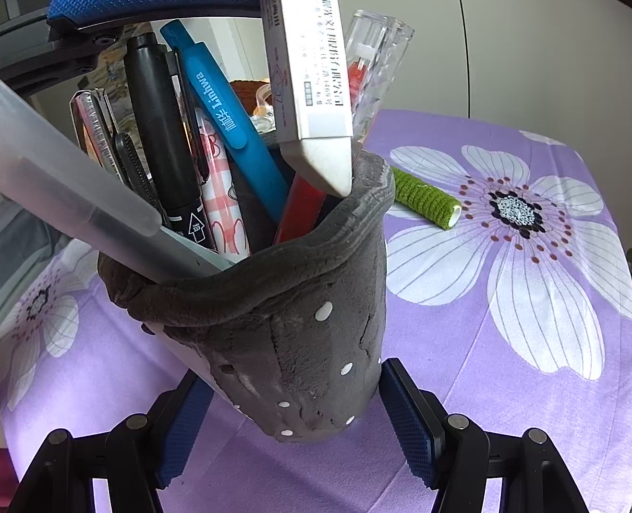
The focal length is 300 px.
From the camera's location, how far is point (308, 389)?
0.068 m

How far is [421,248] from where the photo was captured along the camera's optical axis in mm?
179

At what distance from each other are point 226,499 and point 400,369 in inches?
3.60

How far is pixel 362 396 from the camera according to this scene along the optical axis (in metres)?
0.093

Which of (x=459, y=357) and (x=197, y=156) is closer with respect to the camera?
(x=197, y=156)

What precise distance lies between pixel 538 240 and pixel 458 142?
16.6cm

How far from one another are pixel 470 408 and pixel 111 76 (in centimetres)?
153.2

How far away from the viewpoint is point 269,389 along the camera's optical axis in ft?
0.211

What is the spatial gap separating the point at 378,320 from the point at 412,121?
350 mm

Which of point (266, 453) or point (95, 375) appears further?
point (95, 375)

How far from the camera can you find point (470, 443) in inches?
2.33

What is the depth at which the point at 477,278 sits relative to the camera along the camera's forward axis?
15.4cm

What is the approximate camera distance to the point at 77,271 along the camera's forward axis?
243mm

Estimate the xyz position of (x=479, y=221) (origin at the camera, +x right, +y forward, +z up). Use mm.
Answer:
(117, 189, 27)

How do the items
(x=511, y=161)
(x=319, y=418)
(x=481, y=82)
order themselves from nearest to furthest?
(x=319, y=418) < (x=511, y=161) < (x=481, y=82)

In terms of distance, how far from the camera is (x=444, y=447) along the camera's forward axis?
63mm

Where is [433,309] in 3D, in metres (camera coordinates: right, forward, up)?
(0.062, 0.145, -0.026)

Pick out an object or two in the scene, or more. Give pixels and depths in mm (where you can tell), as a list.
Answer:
- flowered purple cloth (467, 389): 110 mm
- eraser (309, 77)
